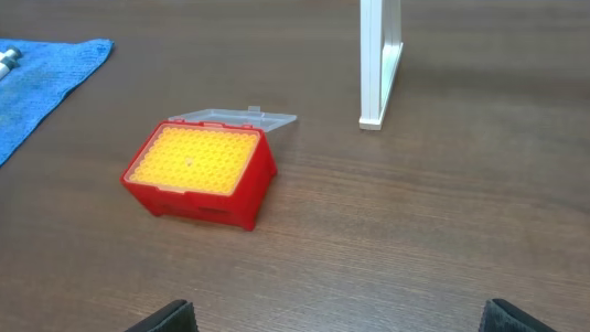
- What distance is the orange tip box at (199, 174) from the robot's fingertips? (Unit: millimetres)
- ~277 mm
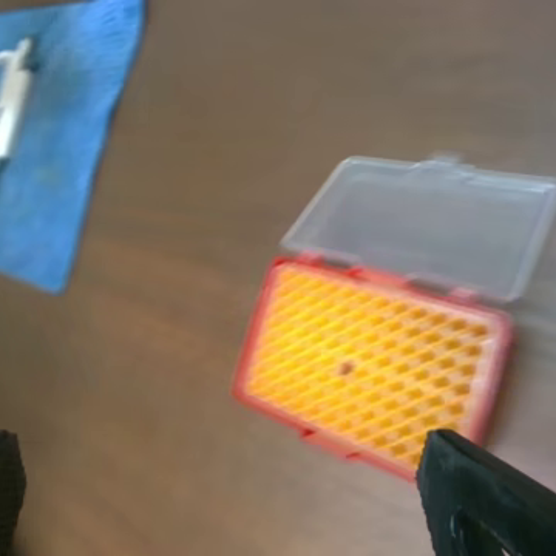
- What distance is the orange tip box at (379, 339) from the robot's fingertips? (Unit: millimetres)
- ~172 mm
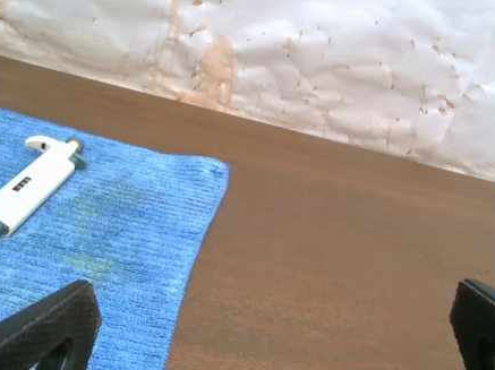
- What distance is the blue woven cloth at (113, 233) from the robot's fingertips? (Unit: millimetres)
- ~275 mm
